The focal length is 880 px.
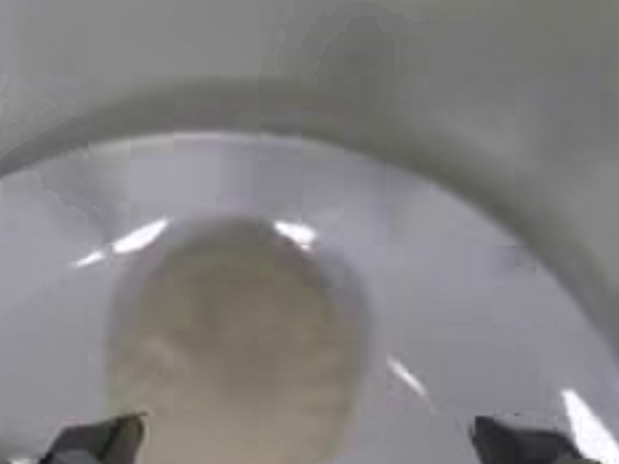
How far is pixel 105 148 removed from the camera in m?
0.28

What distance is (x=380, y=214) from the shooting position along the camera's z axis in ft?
0.96

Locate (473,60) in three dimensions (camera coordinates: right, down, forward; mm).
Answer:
(58, -61, 311)

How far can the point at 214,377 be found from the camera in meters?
0.29

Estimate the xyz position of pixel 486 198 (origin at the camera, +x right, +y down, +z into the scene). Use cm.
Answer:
(6.1, -1.2, 30.8)

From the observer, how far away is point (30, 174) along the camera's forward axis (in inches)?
10.80

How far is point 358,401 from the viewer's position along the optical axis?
29.8 centimetres

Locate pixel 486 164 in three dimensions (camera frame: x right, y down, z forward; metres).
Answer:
(0.062, -0.024, 0.309)

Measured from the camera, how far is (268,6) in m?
0.30

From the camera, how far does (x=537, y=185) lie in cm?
31.2

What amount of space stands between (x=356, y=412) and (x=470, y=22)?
142 millimetres

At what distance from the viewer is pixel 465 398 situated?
0.30 m

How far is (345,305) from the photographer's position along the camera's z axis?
29.5 centimetres

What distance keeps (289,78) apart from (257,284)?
0.07 metres

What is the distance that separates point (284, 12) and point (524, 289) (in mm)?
126

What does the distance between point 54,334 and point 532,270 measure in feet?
0.53

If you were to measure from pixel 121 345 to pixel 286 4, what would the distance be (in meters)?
0.13

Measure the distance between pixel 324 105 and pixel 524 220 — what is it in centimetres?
8.1
